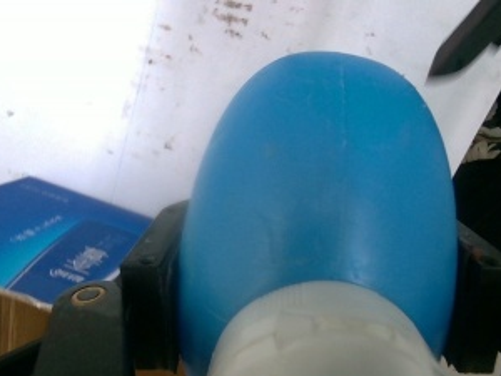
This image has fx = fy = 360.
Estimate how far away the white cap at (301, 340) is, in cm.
5.6
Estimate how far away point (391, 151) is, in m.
0.076
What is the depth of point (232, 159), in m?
0.079
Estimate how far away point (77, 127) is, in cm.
34.5
